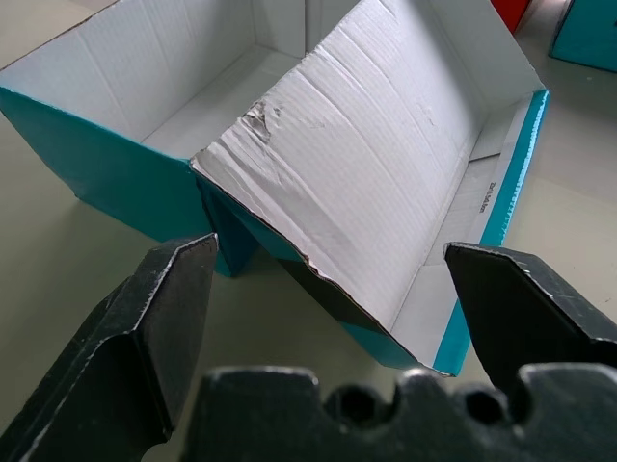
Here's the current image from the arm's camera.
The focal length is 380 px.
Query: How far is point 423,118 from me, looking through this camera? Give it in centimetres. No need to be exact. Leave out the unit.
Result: 24
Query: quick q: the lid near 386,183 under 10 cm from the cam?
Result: no
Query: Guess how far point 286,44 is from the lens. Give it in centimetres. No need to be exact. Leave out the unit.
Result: 34
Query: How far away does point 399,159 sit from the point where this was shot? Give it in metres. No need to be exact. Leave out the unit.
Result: 0.22
